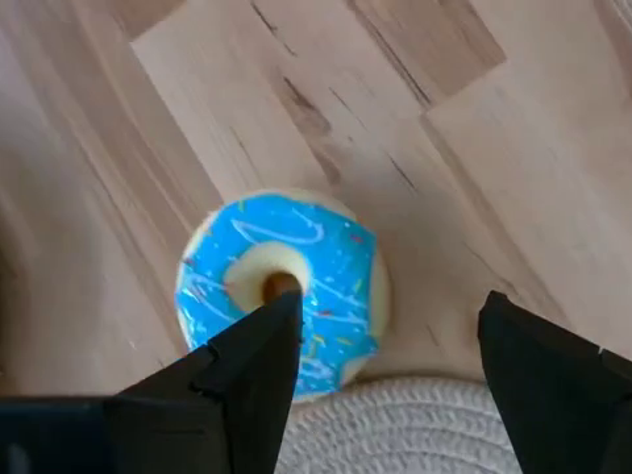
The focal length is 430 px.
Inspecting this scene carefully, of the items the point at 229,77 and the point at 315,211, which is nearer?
the point at 315,211

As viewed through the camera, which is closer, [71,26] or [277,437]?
[277,437]

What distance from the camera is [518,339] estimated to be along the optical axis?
81 millimetres

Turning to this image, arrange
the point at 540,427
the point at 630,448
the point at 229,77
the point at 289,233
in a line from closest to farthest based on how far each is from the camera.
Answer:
the point at 630,448
the point at 540,427
the point at 289,233
the point at 229,77

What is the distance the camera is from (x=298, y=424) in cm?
17.8

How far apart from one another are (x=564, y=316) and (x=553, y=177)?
0.057 m

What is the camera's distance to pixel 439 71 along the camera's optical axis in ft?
0.582

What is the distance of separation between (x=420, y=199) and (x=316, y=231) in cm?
5.2

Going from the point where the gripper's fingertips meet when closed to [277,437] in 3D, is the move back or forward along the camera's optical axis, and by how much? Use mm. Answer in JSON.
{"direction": "back", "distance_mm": 21}

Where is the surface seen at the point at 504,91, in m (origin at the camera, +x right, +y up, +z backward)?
(0.079, 0.061, -0.171)

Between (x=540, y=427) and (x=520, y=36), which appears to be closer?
(x=540, y=427)

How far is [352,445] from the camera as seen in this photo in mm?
172

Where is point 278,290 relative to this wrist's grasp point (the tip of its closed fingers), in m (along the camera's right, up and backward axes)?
(-0.035, 0.000, -0.055)

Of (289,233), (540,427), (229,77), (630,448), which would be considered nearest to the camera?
(630,448)

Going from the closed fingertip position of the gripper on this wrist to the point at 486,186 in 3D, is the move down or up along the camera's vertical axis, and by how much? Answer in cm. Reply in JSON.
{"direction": "up", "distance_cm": 4.1}

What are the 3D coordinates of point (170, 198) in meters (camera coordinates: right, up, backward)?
(-0.065, 0.018, -0.200)

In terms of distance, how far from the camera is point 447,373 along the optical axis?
171 millimetres

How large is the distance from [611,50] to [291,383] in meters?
0.178

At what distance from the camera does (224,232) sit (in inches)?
6.18

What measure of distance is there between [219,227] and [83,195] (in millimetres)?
93

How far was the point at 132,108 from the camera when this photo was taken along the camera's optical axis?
0.208 m

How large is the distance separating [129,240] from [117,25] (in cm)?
10.2

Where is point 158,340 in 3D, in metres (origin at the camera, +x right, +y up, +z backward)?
(-0.071, -0.047, -0.200)

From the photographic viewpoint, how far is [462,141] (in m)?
0.174

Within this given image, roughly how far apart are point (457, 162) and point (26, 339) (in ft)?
0.701

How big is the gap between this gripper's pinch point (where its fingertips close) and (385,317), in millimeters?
55

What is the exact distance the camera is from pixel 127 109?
20.9 cm
